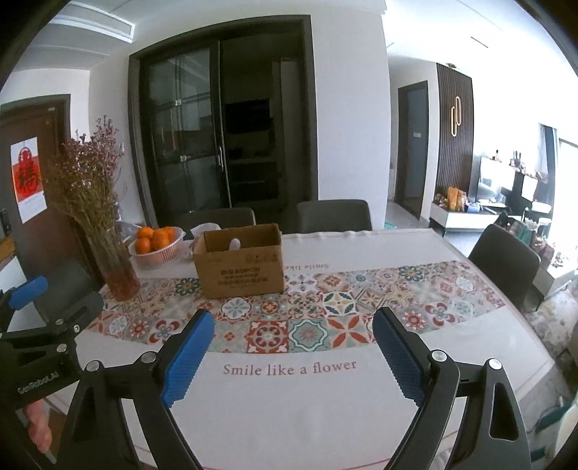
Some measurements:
1. Can the hand, opened 50 centimeters, get around the cardboard box? (Y/N)
Y.
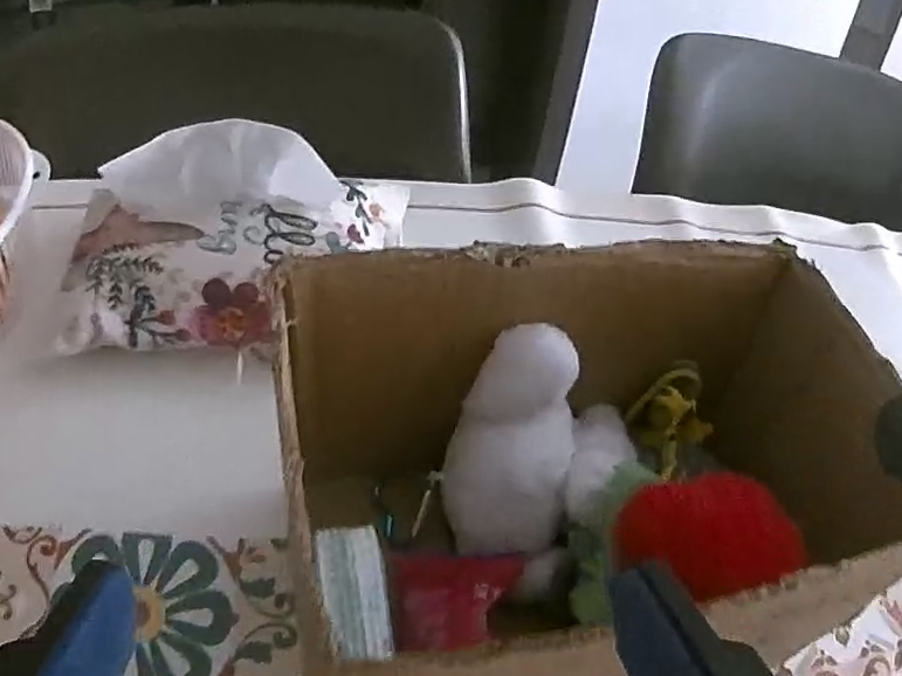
2. Can the hand, opened 4 centimeters, get around the white plush at pixel 509,453? (Y/N)
N.
